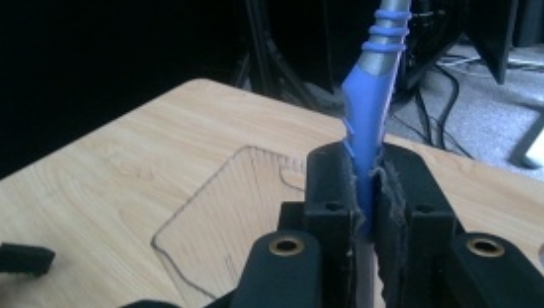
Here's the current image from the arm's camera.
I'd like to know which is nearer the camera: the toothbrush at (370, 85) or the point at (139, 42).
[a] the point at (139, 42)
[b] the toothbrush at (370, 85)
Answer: b
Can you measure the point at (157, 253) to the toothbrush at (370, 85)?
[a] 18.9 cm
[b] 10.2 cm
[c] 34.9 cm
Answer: a
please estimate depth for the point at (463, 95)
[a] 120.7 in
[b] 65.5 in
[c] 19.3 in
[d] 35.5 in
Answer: b
